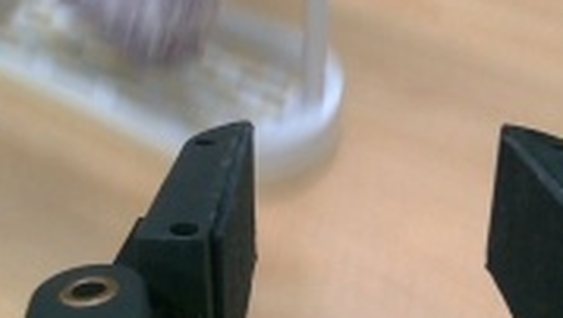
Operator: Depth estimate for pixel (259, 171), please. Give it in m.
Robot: 0.236 m
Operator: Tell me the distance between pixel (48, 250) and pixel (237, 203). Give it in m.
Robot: 0.156 m
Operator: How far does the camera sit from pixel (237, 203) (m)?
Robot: 0.086 m
